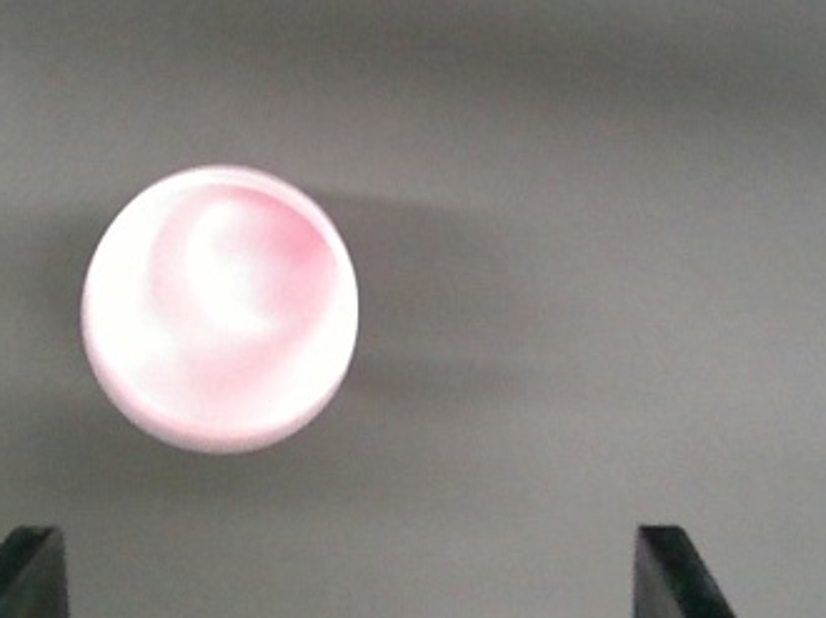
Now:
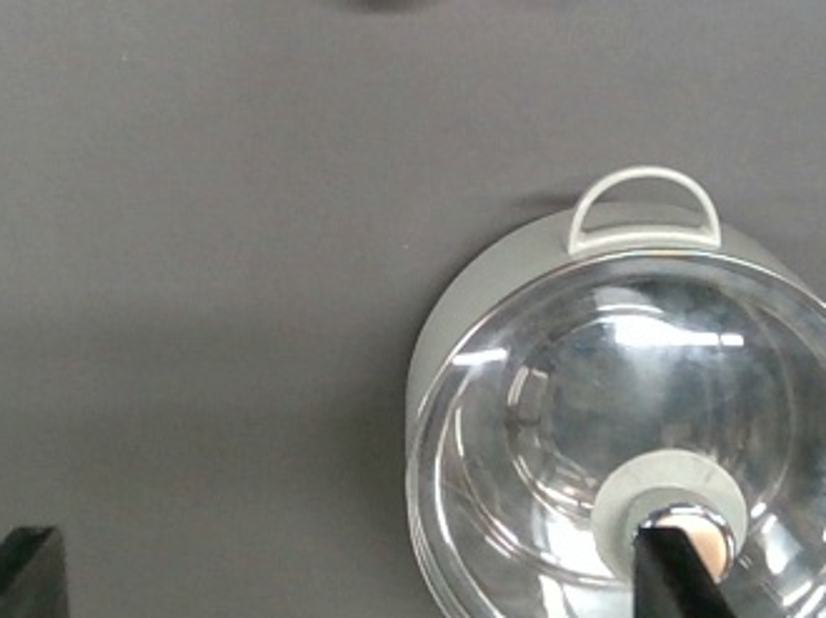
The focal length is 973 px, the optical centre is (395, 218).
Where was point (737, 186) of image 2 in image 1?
out of view
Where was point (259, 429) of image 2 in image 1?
out of view
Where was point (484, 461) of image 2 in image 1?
out of view
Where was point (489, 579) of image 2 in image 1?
out of view
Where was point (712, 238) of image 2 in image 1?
out of view
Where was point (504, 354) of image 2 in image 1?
out of view
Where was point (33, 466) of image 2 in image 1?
out of view
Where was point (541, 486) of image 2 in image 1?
out of view
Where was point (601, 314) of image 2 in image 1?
out of view
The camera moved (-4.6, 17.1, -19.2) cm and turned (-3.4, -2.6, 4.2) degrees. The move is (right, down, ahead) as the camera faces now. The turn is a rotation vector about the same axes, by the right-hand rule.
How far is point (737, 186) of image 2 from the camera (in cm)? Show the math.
Match in image 1: out of view, so can't triangulate
Depth by eye ≈ 57.0 cm
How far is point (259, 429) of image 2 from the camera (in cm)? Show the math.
Match in image 1: out of view, so can't triangulate
Depth by eye ≈ 60.9 cm
